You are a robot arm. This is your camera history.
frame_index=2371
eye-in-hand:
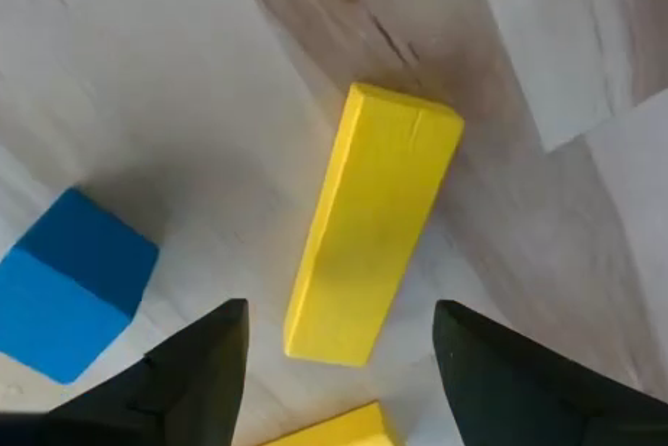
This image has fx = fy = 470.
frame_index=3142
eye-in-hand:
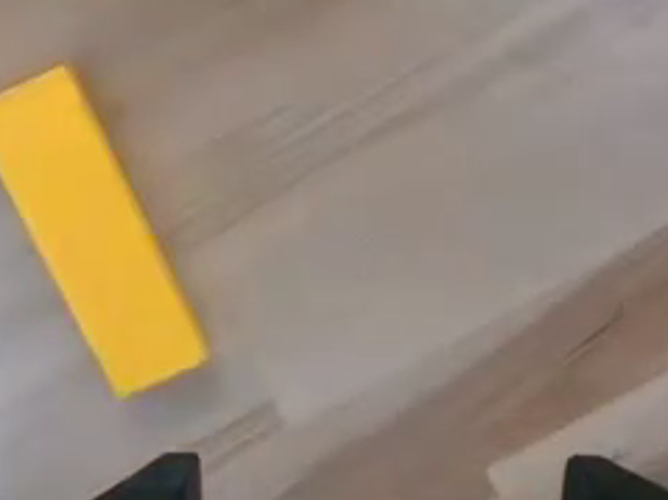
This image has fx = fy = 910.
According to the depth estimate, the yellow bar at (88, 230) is 25 centimeters from the camera.
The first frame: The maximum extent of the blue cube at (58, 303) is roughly 4 centimeters.
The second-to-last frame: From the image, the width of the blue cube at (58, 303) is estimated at 3 centimeters.
